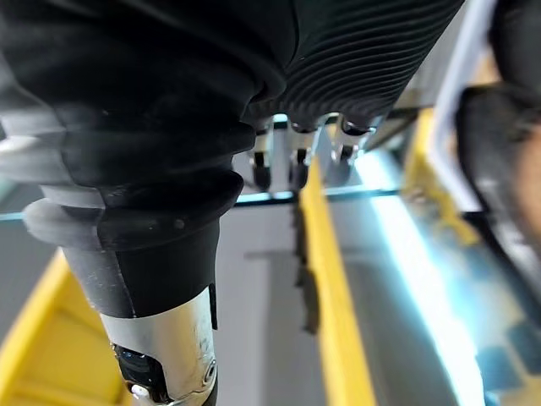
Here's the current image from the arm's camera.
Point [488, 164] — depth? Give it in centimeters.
28.9 cm

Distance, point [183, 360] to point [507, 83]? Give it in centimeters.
39.3 cm

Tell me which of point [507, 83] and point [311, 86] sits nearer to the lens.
point [311, 86]

